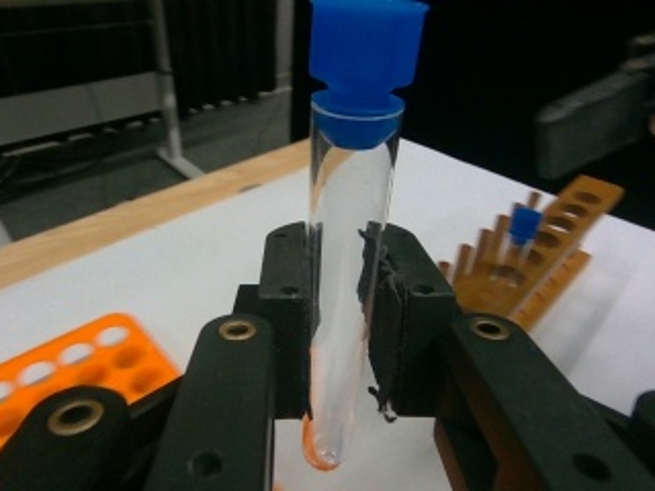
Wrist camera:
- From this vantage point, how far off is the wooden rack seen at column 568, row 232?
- 33.6 centimeters
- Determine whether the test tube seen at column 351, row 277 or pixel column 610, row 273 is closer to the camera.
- the test tube seen at column 351, row 277
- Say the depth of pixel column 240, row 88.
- 255.0 centimeters
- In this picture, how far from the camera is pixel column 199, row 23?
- 218.2 centimeters
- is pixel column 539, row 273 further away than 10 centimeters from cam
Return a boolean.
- true
